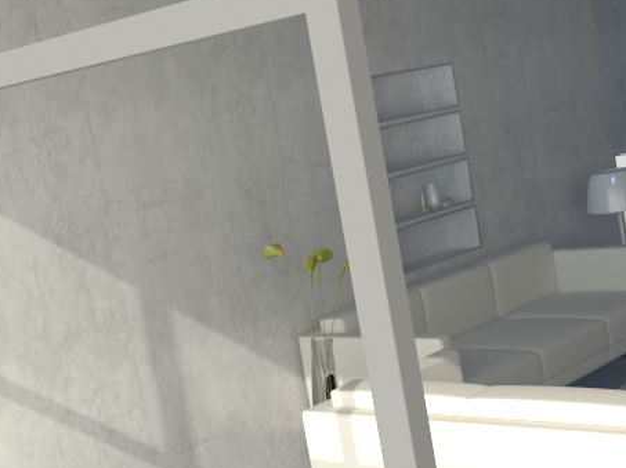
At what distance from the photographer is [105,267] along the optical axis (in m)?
4.74

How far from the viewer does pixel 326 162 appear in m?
5.67

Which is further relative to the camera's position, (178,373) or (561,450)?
(178,373)

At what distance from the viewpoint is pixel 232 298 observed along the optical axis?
17.1 feet

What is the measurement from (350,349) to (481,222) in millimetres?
1580

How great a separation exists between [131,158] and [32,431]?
3.72 ft

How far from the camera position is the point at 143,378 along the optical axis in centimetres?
484

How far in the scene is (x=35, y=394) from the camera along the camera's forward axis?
4.49m

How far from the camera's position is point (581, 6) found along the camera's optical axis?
24.1ft

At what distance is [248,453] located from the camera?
5.23m

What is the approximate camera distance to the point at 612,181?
22.1ft

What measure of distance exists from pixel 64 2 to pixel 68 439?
5.43ft

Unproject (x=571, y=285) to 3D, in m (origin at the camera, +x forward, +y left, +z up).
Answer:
(6.54, -1.37, -0.27)

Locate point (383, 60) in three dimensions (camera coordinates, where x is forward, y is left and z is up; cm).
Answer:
(600, -35, 85)

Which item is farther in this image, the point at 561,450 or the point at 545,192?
the point at 545,192

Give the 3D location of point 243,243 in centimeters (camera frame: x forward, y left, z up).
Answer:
(527, 30, -4)

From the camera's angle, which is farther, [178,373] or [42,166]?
[178,373]

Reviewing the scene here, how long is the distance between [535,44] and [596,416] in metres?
3.92

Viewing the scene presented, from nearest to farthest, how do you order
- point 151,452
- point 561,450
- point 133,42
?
point 133,42
point 561,450
point 151,452

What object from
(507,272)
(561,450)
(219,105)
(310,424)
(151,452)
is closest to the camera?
(561,450)

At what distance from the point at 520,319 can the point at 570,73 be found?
188 cm

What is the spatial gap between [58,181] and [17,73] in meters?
2.86

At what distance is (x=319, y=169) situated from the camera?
563 cm
